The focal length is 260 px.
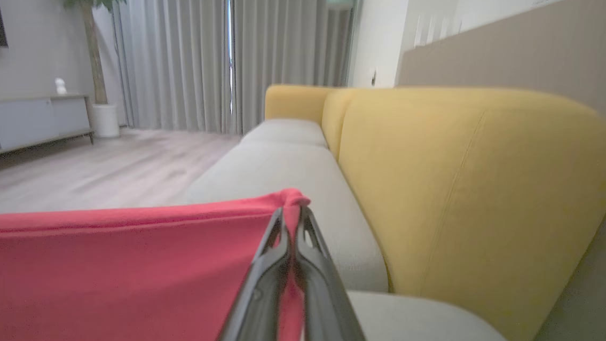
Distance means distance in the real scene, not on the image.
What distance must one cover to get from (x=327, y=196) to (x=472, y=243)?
40.0 centimetres

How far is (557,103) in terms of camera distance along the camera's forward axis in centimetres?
42.2

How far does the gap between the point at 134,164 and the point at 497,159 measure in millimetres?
2349

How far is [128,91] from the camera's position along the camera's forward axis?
11.390 feet

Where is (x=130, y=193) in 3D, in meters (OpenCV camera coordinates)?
(-1.043, 0.139, 1.518)

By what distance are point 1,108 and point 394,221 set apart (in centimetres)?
259.4

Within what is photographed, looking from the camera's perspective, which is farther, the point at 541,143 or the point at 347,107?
the point at 347,107

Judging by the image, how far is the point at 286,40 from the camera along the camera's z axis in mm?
3320

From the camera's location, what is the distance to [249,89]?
3478 mm

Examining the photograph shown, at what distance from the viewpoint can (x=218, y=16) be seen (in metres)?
3.251

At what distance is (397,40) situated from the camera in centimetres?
163.6

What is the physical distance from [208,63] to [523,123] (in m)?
3.597

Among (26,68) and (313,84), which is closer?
(26,68)

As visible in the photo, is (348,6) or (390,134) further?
(348,6)

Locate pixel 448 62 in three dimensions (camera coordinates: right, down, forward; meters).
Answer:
(0.561, -0.419, 1.073)

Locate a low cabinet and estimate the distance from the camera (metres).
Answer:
(17, 121), 1.779 metres

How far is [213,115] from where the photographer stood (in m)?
3.569

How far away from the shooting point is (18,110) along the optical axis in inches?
70.66
